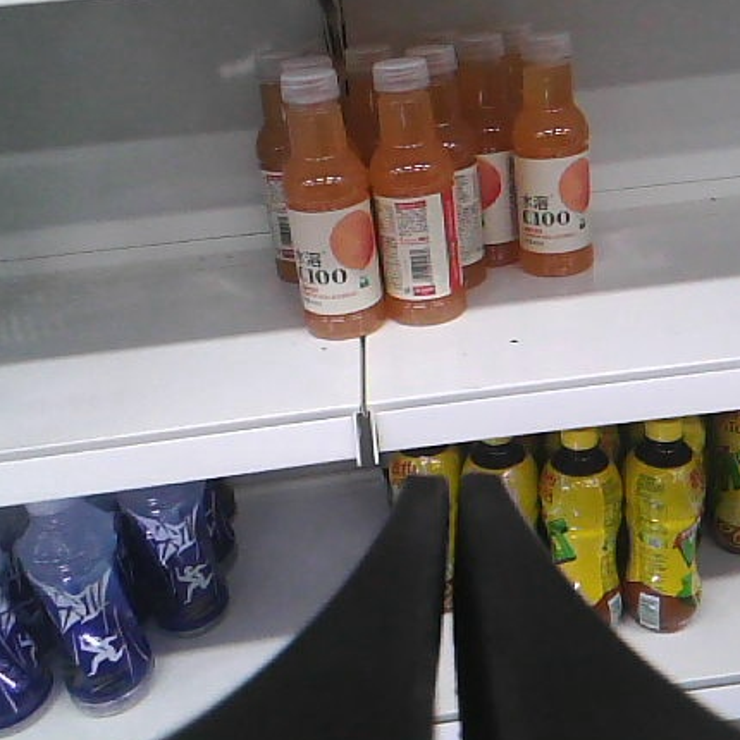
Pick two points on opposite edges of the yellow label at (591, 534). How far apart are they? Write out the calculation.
True size ≈ 5.7 cm
Endpoints: (548, 534), (616, 534)
Size in pixels = 616 - 548 = 68 px
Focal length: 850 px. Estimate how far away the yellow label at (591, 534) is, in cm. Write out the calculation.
Distance = focal length * true size / size in pixels = 850 * 5.7 / 68 = 71.2 cm
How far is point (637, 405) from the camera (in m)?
0.572
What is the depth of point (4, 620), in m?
0.691
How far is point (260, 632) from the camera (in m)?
0.795
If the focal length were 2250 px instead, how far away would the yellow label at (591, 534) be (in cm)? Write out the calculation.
Distance = focal length * true size / size in pixels = 2250 * 5.7 / 68 = 188.6 cm
